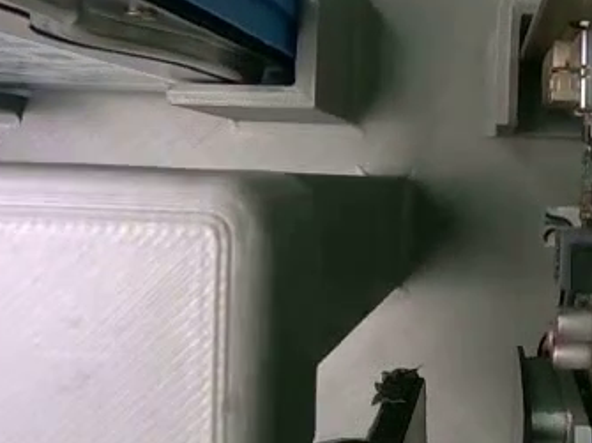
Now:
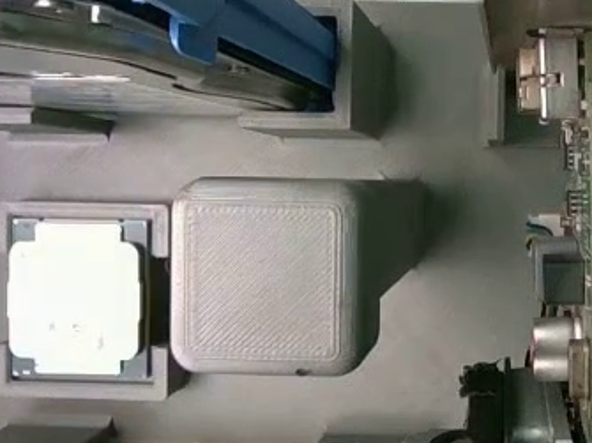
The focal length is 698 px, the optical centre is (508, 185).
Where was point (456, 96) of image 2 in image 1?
[455, 71]
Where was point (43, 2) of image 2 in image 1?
out of view
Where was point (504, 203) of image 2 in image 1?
[513, 206]
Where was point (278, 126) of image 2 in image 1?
[221, 102]
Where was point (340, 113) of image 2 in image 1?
[301, 87]
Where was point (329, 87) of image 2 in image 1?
[289, 53]
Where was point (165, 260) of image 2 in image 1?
hidden
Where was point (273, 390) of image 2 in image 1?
hidden
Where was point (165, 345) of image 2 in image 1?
hidden
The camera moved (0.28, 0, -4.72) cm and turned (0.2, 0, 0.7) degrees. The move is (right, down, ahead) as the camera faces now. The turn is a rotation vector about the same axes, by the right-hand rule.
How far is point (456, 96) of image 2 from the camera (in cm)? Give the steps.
Match in image 1: (455, 71)
Lens distortion: small
Corrected for the turn = (455, 71) rotated by (-0.2, 0, -0.7) degrees = (454, 74)
Disparity in y = 74 - 96 = -22 px
Pixels from centre = 74 - 185 = -111 px
Depth = (focal length · move down - pixels from centre · move ahead) / disparity = (698 · 0 - (-111) · (-4.72)) / (-22) = (0 - 523.92) / (-22) = -523.92 / (-22) = 23.8 cm
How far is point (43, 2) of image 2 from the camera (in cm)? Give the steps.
Match in image 1: out of view, so can't triangulate
Estimated depth ≈ 9.2 cm
